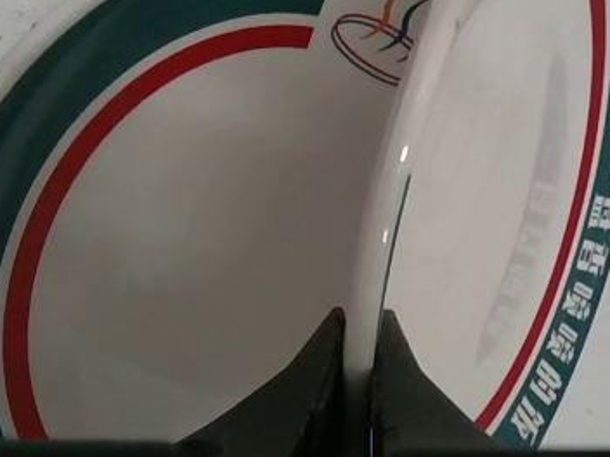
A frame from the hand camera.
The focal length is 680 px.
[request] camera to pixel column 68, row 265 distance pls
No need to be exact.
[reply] 195mm
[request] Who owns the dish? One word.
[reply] Unknown
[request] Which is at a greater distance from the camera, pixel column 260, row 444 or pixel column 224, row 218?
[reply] pixel column 224, row 218
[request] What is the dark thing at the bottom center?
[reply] It is the gripper's pair of fingers.
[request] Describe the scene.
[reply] A close-up shows white dishware with a green border, a red band and some printed characters. Dark gripper fingers at the bottom are around a glossy white, narrow shape that runs up through the view.
